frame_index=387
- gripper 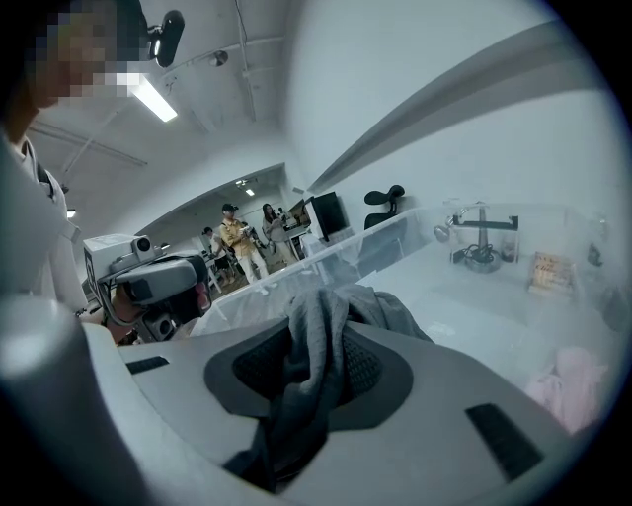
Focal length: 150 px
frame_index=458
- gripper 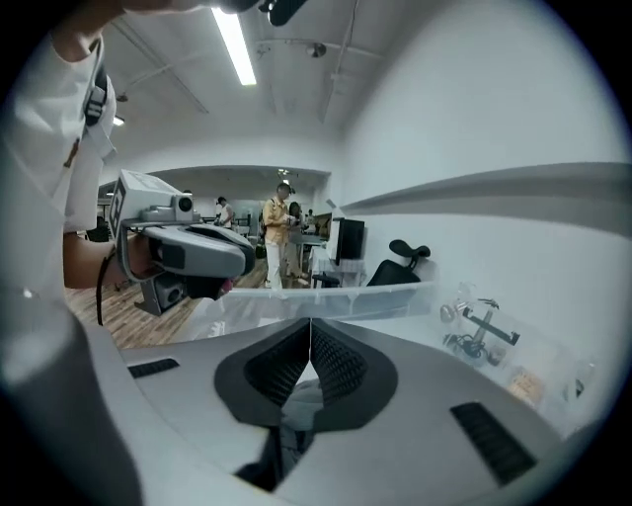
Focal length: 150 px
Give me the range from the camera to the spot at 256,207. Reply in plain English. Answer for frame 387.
Depth: 4.76 metres.
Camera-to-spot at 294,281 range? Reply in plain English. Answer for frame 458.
About 3.13 metres from the camera.
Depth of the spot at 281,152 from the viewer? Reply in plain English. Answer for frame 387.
Roughly 2.51 metres from the viewpoint.
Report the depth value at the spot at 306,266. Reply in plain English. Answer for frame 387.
I'd estimate 0.32 metres.
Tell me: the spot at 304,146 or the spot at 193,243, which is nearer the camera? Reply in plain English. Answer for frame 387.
The spot at 304,146.
